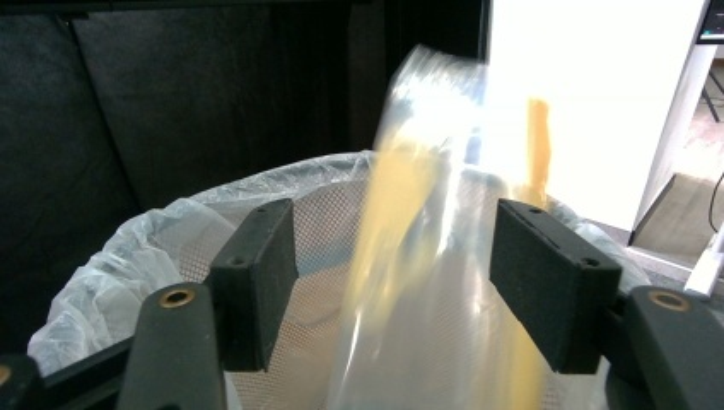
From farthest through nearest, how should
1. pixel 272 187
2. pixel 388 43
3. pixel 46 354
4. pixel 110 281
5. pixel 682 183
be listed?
1. pixel 682 183
2. pixel 388 43
3. pixel 272 187
4. pixel 110 281
5. pixel 46 354

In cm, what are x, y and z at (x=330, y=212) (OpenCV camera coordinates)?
(-2.3, 0.6, 27.4)

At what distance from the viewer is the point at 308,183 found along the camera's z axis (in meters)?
0.264

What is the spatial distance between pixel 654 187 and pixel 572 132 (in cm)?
52.0

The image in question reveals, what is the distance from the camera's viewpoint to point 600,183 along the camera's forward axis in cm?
162.5

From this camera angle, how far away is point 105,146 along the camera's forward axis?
103.3 cm

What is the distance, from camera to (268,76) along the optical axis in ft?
4.139

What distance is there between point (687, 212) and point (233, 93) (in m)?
2.154

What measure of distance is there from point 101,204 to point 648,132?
6.388 ft

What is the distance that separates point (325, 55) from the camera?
1383mm

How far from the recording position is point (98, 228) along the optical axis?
1.081 metres

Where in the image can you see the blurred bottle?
(427, 197)

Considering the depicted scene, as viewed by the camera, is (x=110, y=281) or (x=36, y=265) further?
(x=36, y=265)

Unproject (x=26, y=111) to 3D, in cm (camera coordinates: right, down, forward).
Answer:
(-82.2, -22.7, 90.6)

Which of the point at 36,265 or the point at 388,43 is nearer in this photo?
the point at 36,265

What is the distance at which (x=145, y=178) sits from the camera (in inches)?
44.39

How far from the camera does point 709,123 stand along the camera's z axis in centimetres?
294.6

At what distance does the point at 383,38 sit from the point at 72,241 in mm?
1287
